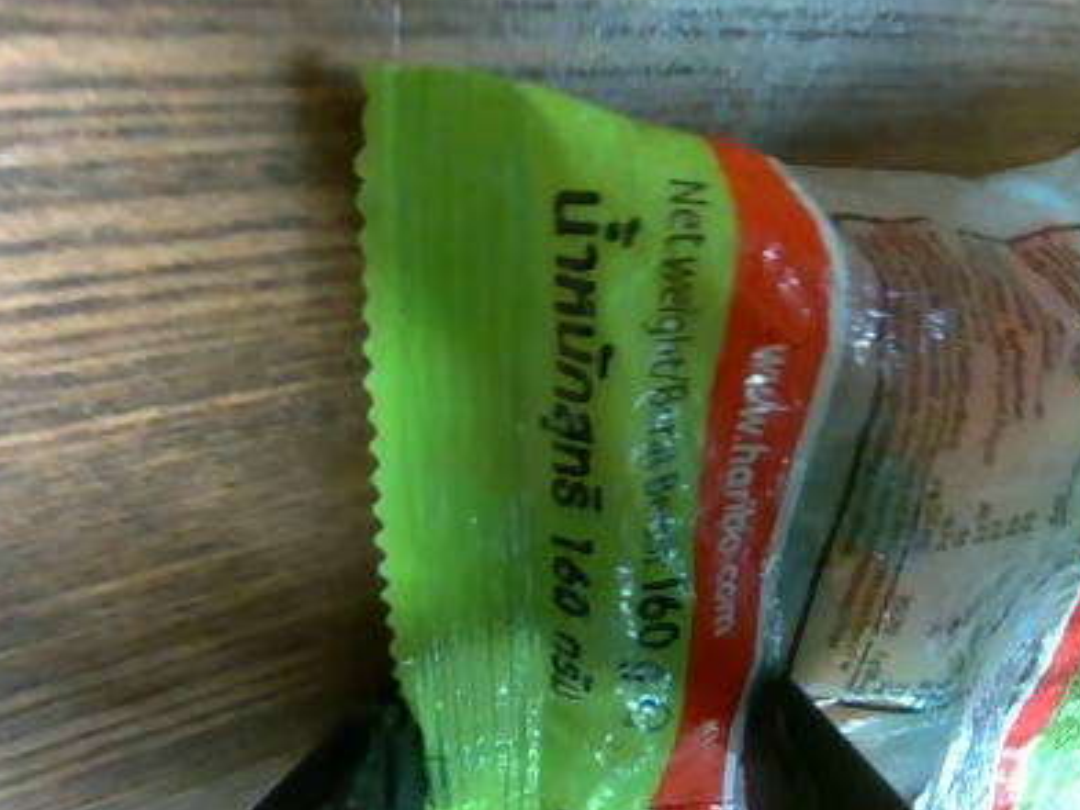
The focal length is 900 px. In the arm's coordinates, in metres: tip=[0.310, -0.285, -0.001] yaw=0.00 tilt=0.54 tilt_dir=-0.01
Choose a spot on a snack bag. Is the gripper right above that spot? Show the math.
Snack bag: at (946, 444)
Spot straight below the gripper: (579, 726)
Gap right in the picture ≈ 0.039 m
Gap up in the picture ≈ 0.029 m
Picture right, in the arm's axes = (cos(yaw), sin(yaw)) = (cos(0.00), sin(0.00)) = (1.000, 0.000)
Picture up, in the arm's axes = (-sin(yaw), cos(yaw)) = (0.000, 1.000)
Move = gap right × picture right + gap up × picture up = 0.039 × (1.000, 0.000) + 0.029 × (0.000, 1.000) = (0.039, 0.029) m
Target = tip + move = (0.310, -0.285) + (0.039, 0.029) = (0.349, -0.256) m
Length of the move = √(0.039² + 0.029²) = 0.049 m
Lined up (within 0.02 m)? 0.049 ≥ 0.02, so no
